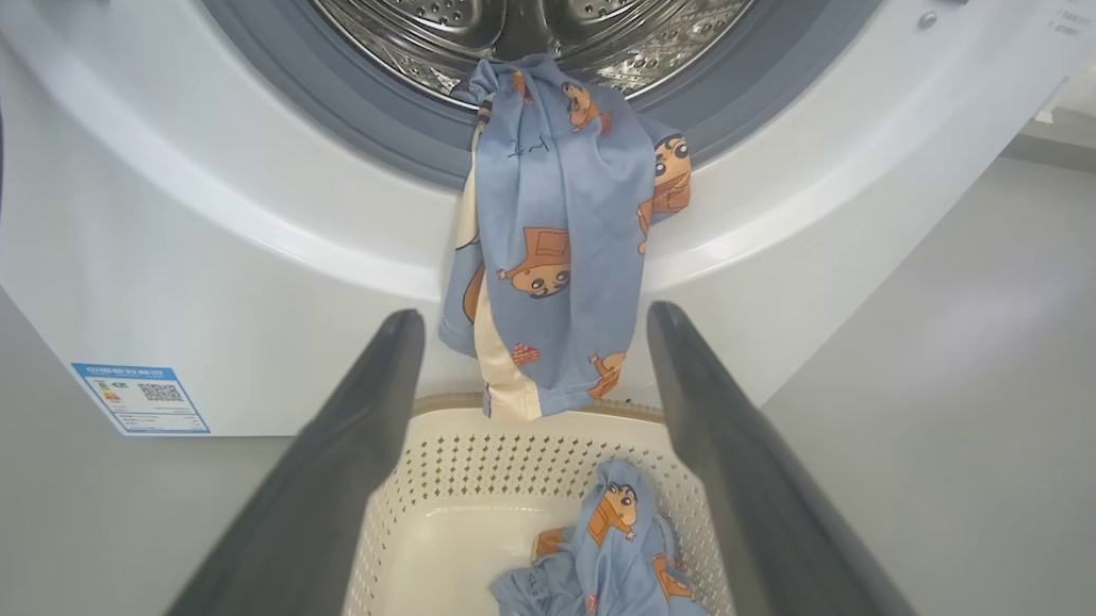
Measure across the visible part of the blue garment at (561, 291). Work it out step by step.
True size ~ 21.7 cm
Opposite edges: (555, 411), (574, 81)
Size in the image = sqrt((574 - 555)**2 + (411 - 81)**2) = 331 px
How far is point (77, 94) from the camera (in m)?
0.22
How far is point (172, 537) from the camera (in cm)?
40.7
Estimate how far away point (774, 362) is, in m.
0.46
